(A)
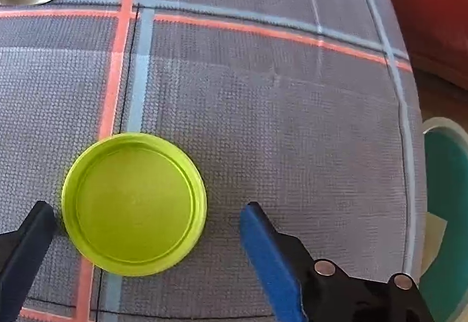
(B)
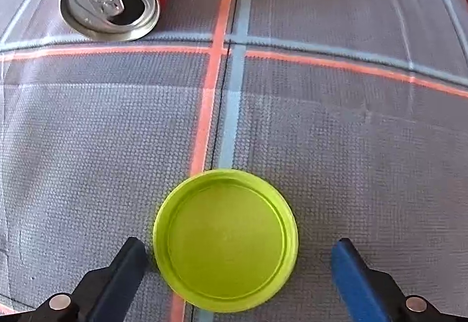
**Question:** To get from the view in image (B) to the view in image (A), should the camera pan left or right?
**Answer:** Right.

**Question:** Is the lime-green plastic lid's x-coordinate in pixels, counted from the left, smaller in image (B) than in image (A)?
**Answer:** No.

